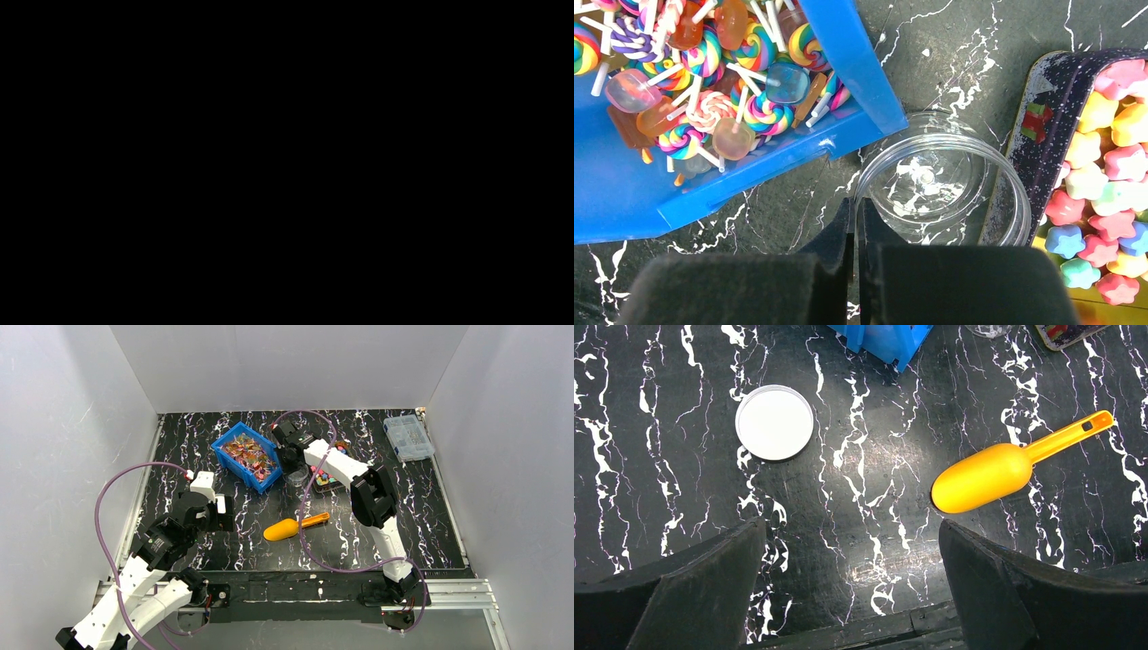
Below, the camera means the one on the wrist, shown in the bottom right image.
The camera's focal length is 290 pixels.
How much left-right adjustment before the fingers are lined up with the white lid at <774, 423>? No need to be exact. Answer: left: 9 centimeters
How much left-right adjustment before the fingers are lined up with the yellow scoop at <994, 470>? No need to be exact. Answer: right: 15 centimeters
Is the gripper going to be short of the white lid at <774, 423> even after moving 10 centimeters in the direction it points? Answer: yes
